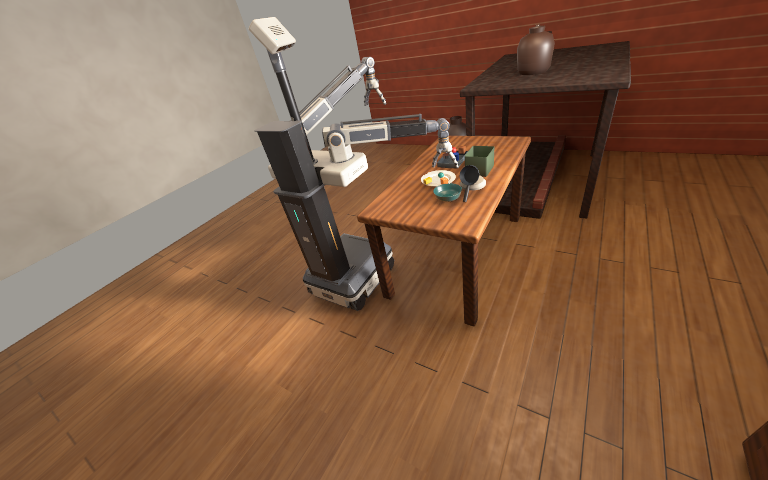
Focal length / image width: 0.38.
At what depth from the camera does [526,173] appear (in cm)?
314.0

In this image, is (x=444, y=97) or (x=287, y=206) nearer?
(x=287, y=206)

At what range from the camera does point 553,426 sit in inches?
56.56

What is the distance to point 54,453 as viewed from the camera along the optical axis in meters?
1.756

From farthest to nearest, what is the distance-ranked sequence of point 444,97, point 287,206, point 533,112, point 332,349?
point 444,97, point 533,112, point 332,349, point 287,206

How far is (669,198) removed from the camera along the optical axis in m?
2.593

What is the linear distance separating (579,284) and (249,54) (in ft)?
19.923

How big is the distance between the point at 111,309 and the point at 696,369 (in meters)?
4.065

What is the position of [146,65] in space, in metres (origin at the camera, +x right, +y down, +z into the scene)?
(-3.217, -2.363, 4.240)

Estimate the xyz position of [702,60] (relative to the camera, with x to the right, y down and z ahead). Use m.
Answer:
(2.729, -1.538, 2.683)

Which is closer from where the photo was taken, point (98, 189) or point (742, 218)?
point (742, 218)

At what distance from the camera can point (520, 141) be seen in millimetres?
2274

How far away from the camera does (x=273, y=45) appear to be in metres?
1.401

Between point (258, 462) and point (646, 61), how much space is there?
4.268 meters

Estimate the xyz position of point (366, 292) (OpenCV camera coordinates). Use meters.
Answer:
(-0.123, 0.369, 2.200)

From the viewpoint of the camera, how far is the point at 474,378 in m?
1.678

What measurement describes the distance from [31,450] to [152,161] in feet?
12.477

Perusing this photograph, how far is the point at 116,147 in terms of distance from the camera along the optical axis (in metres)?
4.126

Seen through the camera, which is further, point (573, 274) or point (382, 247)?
point (573, 274)

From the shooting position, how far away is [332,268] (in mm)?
2022

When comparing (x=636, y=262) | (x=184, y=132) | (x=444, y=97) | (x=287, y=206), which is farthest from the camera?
(x=184, y=132)

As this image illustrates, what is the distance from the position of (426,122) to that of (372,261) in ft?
3.310

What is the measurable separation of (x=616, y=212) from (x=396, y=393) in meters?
2.296
